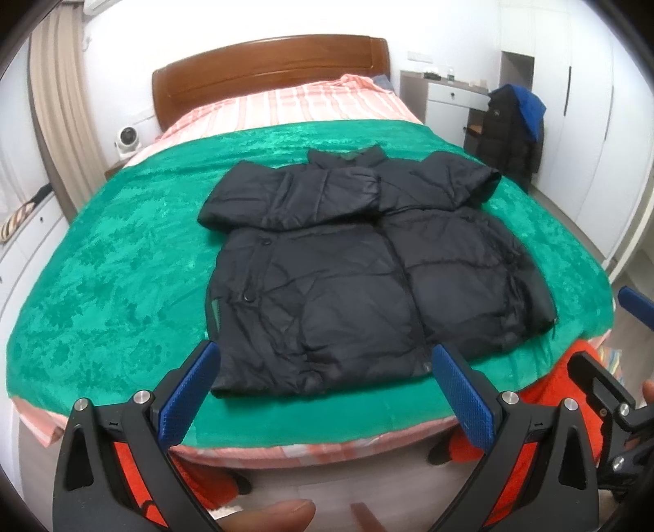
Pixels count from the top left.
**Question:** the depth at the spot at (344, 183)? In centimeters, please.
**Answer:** 43.0 cm

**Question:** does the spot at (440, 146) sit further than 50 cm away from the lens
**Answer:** yes

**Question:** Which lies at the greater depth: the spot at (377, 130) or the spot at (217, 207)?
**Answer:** the spot at (377, 130)

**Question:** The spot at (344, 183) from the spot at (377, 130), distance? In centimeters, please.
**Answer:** 74.0 cm

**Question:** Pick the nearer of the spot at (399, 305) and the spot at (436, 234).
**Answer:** the spot at (399, 305)

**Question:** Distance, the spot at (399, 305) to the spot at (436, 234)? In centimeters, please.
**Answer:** 15.5 cm

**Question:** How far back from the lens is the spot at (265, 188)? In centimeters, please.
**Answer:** 47.1 cm

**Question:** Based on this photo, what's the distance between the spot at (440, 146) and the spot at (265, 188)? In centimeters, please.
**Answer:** 74.7 cm

